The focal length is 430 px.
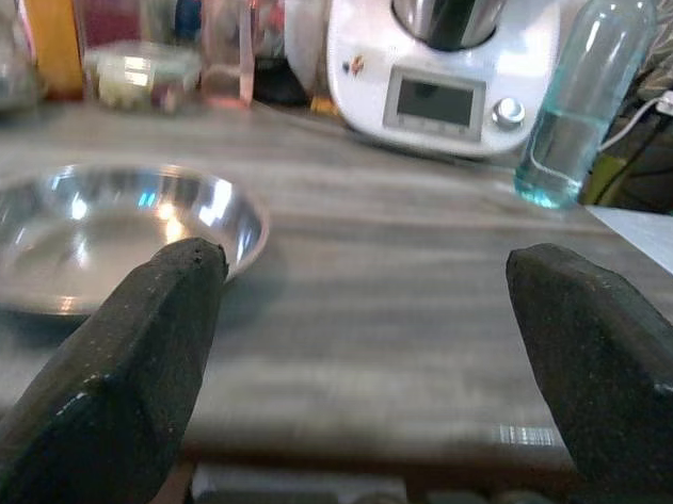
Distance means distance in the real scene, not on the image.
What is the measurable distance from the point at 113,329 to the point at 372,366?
165 mm

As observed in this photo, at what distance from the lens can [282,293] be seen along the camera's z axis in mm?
253

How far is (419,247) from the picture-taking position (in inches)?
13.02

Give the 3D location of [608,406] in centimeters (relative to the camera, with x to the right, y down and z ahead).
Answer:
(4.1, 2.3, 6.6)

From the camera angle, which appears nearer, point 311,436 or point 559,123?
point 311,436

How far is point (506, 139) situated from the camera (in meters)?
0.519

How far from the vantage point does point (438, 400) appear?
0.662 feet

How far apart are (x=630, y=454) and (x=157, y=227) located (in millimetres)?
268

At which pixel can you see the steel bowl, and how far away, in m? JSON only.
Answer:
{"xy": [115, 231], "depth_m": 0.268}

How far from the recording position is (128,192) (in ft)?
0.931

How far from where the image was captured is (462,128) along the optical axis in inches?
20.43

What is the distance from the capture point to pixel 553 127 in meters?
0.439

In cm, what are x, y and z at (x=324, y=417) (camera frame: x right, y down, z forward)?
(-0.5, 7.0, 18.6)

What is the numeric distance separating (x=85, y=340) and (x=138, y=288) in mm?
13

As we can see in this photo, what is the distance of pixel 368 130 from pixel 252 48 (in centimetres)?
22.2

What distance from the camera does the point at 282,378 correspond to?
0.198m

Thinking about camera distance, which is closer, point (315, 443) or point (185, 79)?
point (315, 443)

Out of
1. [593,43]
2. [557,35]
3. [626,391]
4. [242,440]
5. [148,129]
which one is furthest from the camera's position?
[557,35]
